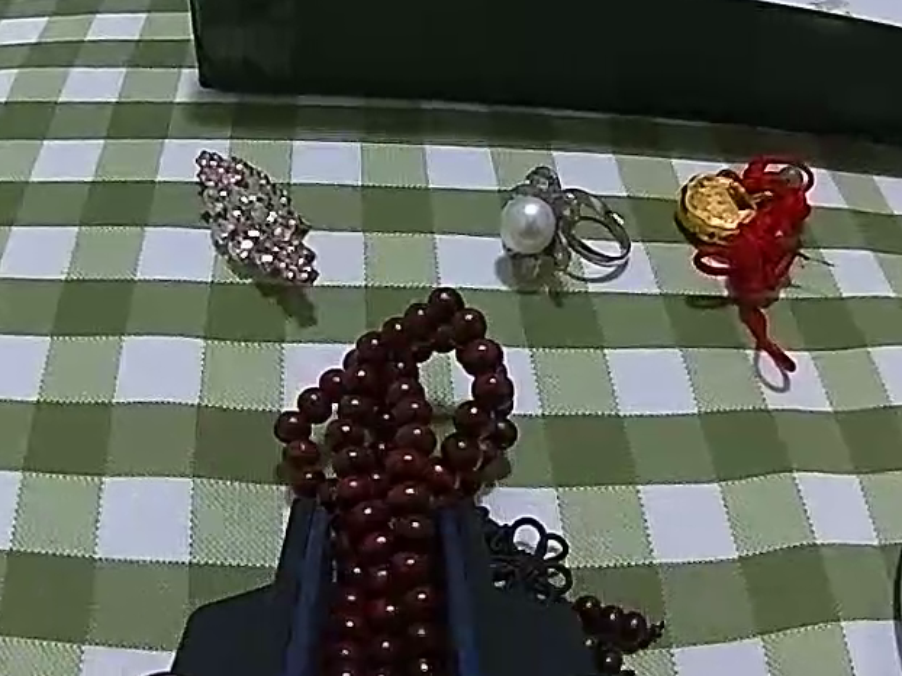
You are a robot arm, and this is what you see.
**If the photo were flipped vertically, which side would the silver brooch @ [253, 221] be on, left or right?**
left

**Swinging the camera to the left, is the silver brooch lost from view earlier or later than the middle of the current shot?**
later

